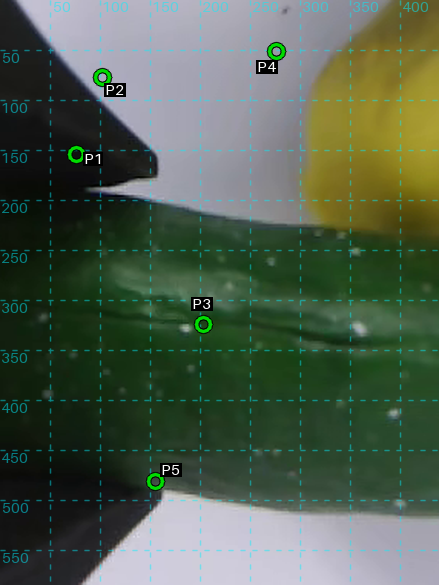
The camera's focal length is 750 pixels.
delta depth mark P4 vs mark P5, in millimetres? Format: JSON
{"estimate_mm": 74}

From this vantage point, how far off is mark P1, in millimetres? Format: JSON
{"estimate_mm": 97}

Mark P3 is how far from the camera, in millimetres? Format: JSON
{"estimate_mm": 93}

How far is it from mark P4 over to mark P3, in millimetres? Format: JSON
{"estimate_mm": 104}

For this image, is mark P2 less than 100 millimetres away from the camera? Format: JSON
{"estimate": false}

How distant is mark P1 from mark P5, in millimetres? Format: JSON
{"estimate_mm": 44}

